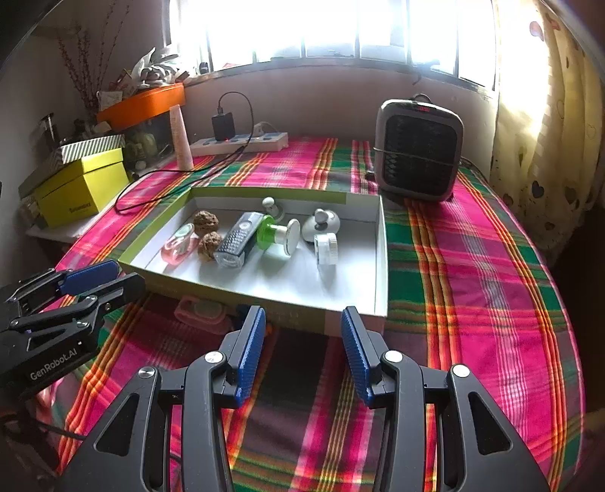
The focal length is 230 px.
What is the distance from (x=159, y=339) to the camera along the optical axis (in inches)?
6.26

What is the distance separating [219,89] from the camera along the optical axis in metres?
0.520

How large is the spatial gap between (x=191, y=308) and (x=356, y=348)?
5.06 inches

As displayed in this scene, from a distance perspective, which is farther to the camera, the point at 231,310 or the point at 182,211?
the point at 182,211

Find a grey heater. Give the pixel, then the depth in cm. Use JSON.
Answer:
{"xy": [418, 150], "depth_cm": 24.3}

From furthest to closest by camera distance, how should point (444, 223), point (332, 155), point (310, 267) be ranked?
point (332, 155) > point (444, 223) > point (310, 267)

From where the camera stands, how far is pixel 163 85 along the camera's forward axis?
40.7 cm

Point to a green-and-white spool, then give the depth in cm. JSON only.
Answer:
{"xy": [278, 235], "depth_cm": 20.9}

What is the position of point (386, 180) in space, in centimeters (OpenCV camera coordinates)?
(11.5, -9.9, 28.8)

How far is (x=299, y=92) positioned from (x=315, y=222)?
47.8 cm

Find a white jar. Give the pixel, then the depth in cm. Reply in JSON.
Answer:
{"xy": [327, 248], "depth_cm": 19.3}

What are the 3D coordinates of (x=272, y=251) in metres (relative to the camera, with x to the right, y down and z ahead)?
(-0.027, -0.003, 0.227)

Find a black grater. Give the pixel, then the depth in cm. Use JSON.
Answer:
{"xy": [238, 238], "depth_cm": 20.8}

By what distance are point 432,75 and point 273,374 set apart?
2.284 feet

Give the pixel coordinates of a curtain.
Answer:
[548,114]

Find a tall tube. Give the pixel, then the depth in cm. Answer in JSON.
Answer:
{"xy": [182, 138], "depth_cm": 38.3}

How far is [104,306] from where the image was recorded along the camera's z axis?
0.332 feet

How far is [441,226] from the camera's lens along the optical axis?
0.812 ft

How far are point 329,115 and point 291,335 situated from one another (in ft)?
1.841

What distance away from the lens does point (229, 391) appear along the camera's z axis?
66mm

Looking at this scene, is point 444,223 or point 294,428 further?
point 444,223

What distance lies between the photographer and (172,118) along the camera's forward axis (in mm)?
358

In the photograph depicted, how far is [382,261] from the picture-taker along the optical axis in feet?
0.570
